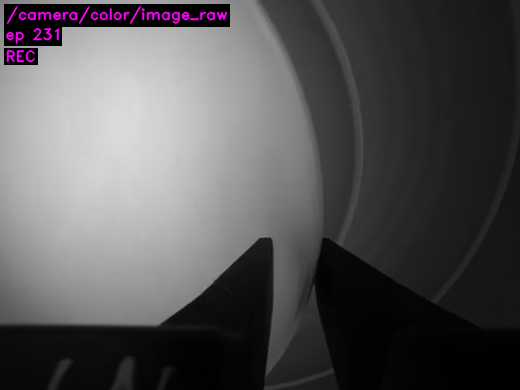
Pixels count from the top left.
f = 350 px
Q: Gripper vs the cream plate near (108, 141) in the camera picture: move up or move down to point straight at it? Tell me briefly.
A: Go up to aim at the cream plate near (108, 141).
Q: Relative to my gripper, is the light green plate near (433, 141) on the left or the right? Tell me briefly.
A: Right, that's it.
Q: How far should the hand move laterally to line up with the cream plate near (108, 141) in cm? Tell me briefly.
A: Roughly 7.0 cm left for the cream plate near (108, 141).
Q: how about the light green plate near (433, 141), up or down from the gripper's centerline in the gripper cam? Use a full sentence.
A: Go up to aim at the light green plate near (433, 141).
